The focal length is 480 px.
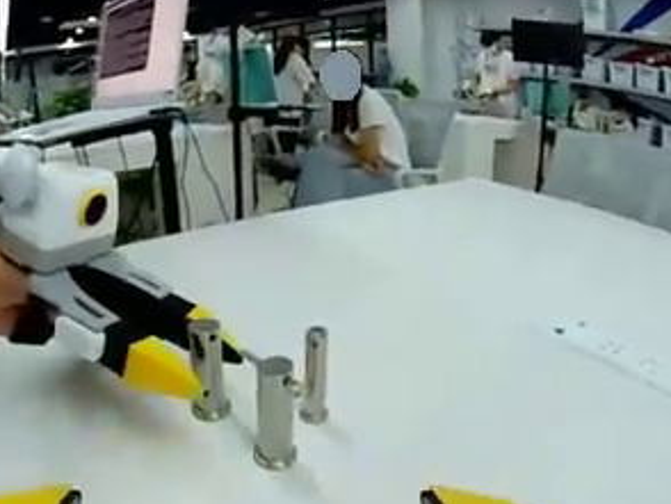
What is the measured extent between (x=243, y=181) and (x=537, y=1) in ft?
15.038

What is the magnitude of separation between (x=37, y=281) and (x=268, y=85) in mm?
1734

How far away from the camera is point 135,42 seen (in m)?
0.782

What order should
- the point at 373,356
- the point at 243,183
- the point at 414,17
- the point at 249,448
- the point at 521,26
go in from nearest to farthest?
the point at 249,448
the point at 373,356
the point at 243,183
the point at 521,26
the point at 414,17

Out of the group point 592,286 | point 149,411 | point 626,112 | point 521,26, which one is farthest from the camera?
point 626,112

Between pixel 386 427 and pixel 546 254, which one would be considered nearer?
pixel 386 427

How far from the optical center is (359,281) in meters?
0.519

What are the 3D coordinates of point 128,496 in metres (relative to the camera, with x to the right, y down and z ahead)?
(-0.106, 0.132, 0.219)

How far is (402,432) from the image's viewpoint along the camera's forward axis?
289mm

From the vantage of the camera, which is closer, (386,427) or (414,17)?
(386,427)

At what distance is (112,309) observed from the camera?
0.311m

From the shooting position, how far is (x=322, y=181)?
1.984 meters

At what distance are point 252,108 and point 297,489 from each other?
5.848 ft

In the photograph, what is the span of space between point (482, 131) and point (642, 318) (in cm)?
346.3

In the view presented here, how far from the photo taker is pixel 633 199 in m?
0.900

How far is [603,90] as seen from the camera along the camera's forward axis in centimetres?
434.1

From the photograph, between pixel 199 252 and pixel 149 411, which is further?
pixel 199 252

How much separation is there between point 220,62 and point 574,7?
430.4cm

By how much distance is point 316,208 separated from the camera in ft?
2.644

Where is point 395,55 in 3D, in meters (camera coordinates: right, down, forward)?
(0.855, -2.478, 5.807)

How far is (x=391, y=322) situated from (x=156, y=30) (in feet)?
2.119

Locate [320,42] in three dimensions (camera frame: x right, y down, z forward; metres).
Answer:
(-0.092, -2.758, 5.976)

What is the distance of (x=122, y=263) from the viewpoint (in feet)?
1.059
